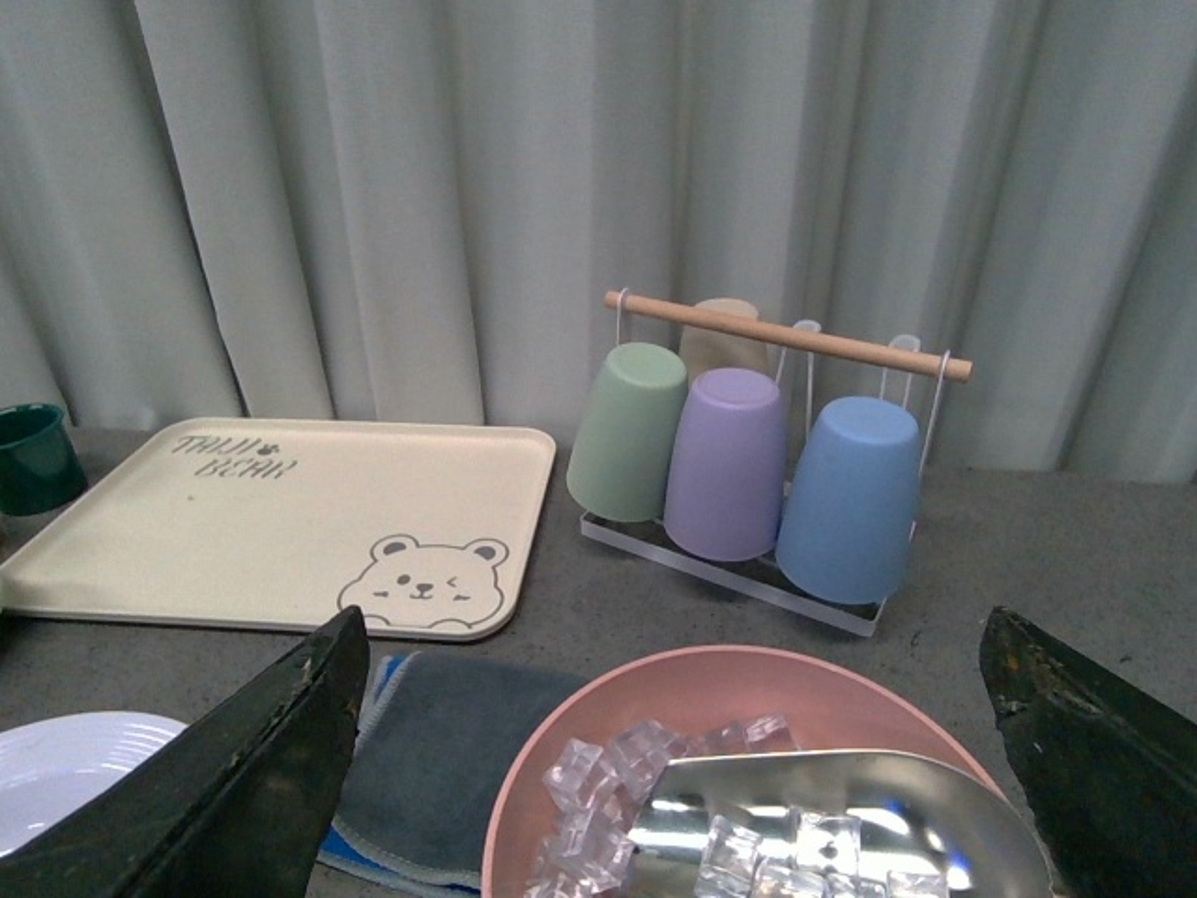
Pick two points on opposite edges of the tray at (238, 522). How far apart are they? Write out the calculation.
Physical size ≈ 39.0 cm
Edge pixels: (67, 510), (532, 537)
Size in the image = √((532 − 67)² + (537 − 510)²) = 466 px
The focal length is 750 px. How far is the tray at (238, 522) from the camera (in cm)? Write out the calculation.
Distance = focal length × physical size / size in the image = 750 × 39.0 / 466 = 62.8 cm
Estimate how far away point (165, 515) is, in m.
0.609
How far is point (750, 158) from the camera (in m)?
0.568
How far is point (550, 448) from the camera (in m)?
0.686
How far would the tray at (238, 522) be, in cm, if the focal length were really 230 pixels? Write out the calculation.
Distance = focal length × physical size / size in the image = 230 × 39.0 / 466 = 19.2 cm
